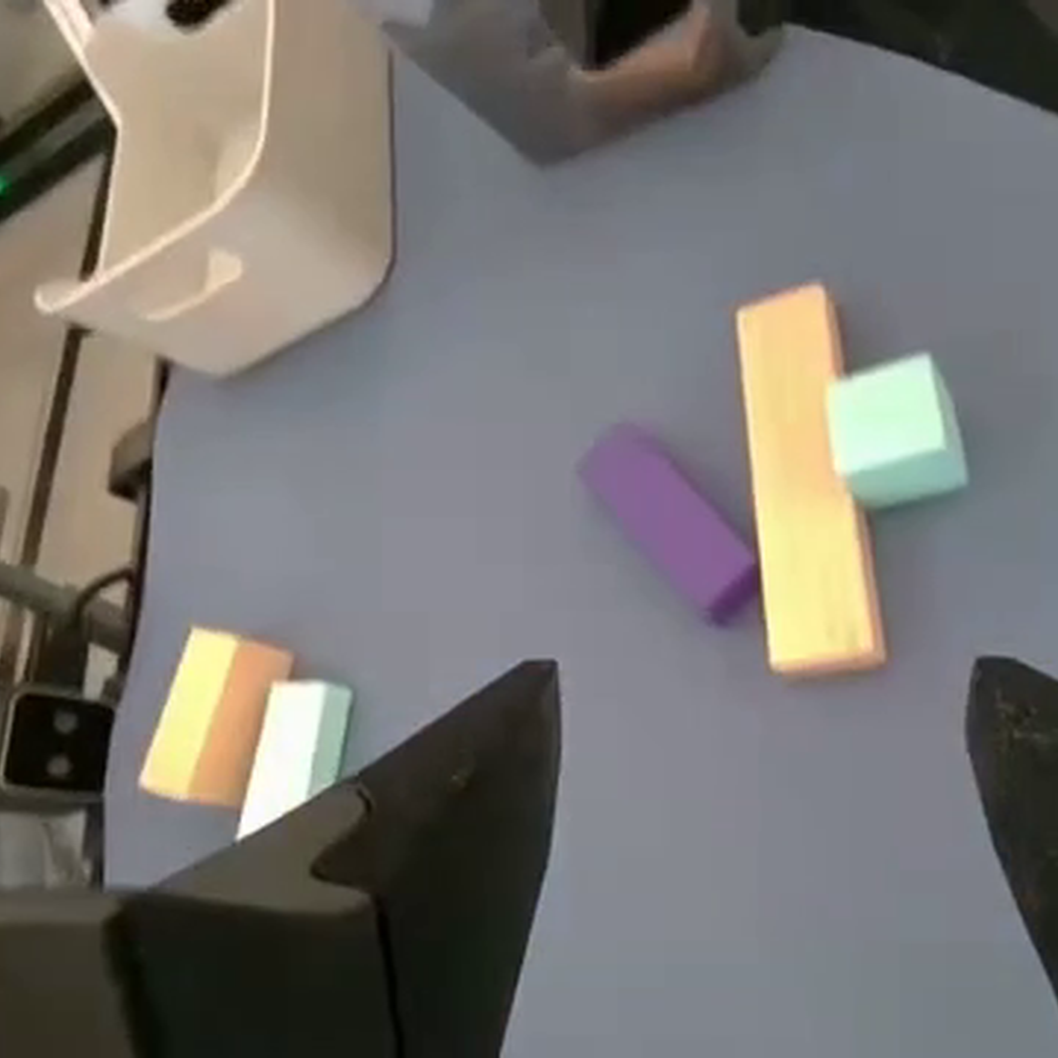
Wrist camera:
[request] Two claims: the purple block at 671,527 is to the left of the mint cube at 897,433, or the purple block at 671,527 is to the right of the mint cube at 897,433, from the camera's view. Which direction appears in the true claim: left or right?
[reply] left
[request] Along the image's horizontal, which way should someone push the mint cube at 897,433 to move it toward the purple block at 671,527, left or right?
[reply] left
